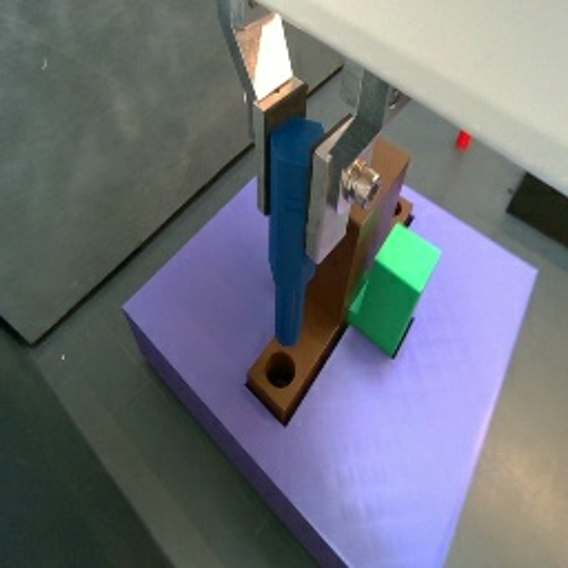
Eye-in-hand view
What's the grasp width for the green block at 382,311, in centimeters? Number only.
2.9

